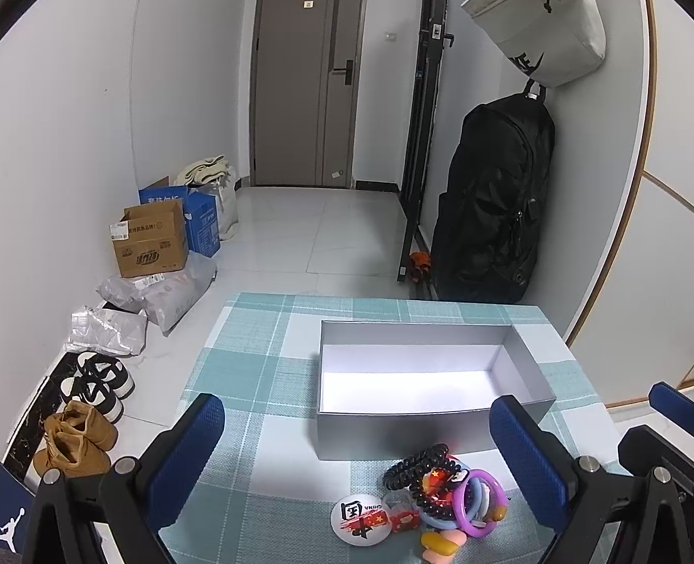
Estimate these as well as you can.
(1) What distance is point 440,444 from the camera at?
A) 5.4 inches
B) 11.3 inches
C) 7.8 inches
D) 3.7 inches
Solution: C
(2) Depth of point 453,180 from the viewer?
A) 43.3 inches
B) 23.8 inches
Solution: B
(3) Distance from point 517,424 to point 453,180?
A) 12.4 inches
B) 24.0 inches
C) 6.4 inches
Solution: B
(4) Depth of point 517,424 from the viewer?
A) 1.7 inches
B) 3.1 inches
Solution: B
